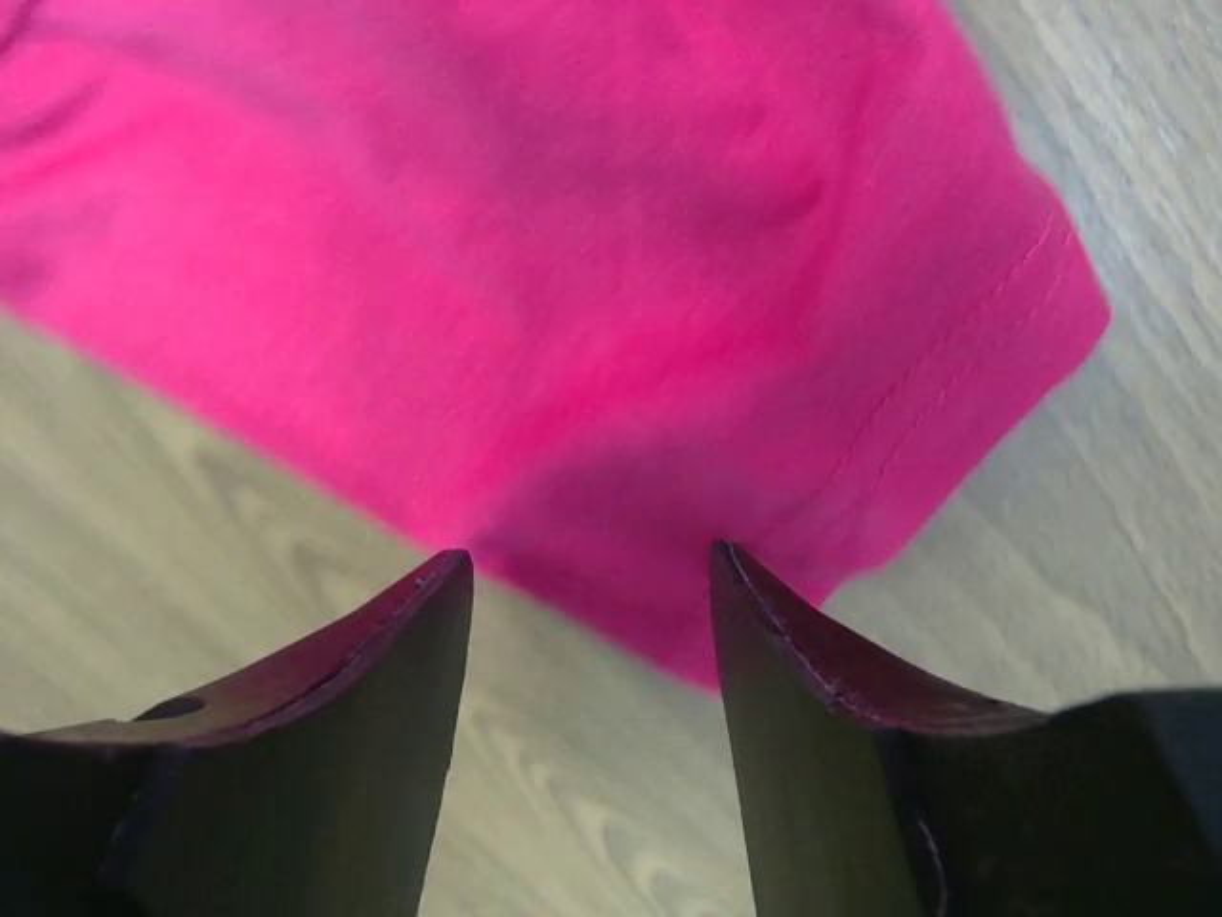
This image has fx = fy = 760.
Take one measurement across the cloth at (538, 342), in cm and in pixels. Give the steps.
Actual size ≈ 20.1 cm
Edges: (71, 342), (1093, 342)
Apparent size = 1093 - 71 = 1022 px
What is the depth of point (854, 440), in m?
0.138
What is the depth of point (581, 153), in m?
0.124
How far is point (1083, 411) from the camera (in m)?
0.128
